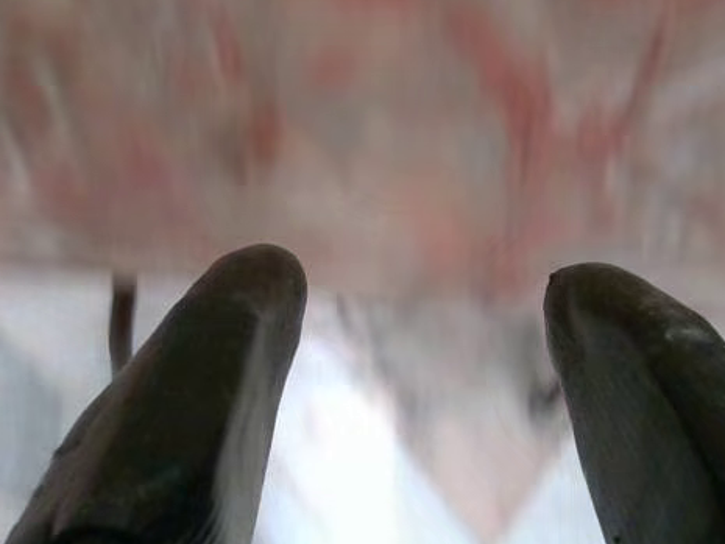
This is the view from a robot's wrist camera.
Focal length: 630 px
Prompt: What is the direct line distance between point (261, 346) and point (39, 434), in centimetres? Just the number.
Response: 68.9

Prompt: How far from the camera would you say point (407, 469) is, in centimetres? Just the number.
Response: 70.2

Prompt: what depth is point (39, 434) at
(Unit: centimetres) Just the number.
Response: 66.1

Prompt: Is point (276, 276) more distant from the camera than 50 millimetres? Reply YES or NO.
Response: YES

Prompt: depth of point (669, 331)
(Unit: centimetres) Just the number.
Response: 7.1

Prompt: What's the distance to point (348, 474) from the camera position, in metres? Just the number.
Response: 0.694

